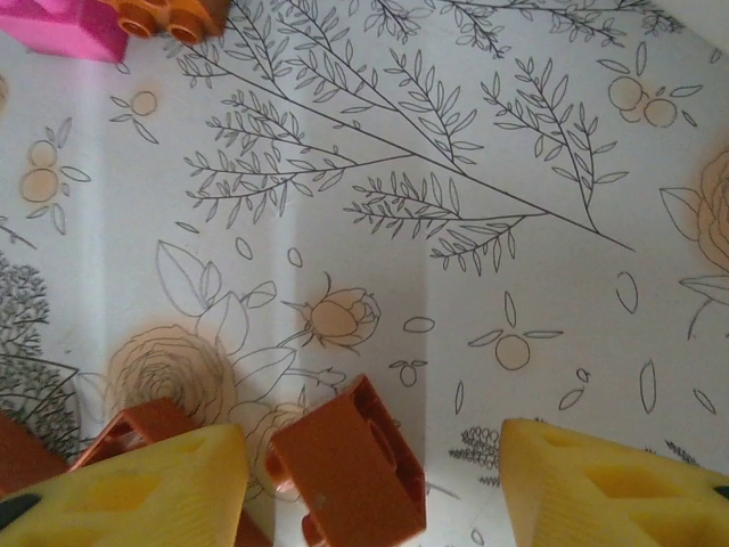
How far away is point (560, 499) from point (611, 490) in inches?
0.50

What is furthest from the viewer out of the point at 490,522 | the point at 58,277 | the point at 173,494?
the point at 58,277

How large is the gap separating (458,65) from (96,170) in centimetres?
11.4

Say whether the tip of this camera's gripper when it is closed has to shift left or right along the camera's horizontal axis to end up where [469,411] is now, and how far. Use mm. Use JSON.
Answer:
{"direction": "right", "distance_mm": 26}

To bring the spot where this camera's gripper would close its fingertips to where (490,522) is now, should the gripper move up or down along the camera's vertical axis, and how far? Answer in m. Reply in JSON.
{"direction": "down", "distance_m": 0.029}

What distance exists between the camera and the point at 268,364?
0.411 ft

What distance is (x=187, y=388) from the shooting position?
0.418ft

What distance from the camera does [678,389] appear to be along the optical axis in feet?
0.370

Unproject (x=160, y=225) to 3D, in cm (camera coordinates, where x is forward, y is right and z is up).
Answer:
(13.3, -6.2, 1.4)

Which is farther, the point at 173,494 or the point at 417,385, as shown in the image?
the point at 417,385

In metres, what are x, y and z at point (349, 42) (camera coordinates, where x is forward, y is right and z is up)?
(0.131, -0.006, 0.068)

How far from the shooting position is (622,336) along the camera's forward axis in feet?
0.378

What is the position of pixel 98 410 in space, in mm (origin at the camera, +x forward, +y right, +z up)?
(130, -79, -41)

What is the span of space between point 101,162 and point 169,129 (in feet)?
0.079

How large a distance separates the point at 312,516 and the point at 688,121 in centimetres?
13.6

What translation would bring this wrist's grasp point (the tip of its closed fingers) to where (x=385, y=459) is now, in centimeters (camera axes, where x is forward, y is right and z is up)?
(-0.3, 0.2, -0.2)

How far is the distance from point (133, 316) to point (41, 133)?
0.222 feet

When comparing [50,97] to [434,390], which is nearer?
[434,390]

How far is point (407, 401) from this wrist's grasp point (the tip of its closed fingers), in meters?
0.028

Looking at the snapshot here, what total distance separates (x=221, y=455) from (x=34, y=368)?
9.3 cm

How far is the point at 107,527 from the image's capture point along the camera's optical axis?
57mm

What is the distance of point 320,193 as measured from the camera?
12.8cm

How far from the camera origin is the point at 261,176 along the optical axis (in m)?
0.131

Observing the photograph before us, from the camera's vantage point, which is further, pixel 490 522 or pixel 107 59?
pixel 107 59

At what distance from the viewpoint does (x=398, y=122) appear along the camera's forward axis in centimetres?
12.7

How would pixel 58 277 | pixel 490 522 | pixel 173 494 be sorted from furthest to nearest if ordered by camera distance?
1. pixel 58 277
2. pixel 490 522
3. pixel 173 494

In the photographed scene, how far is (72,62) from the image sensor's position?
142 millimetres
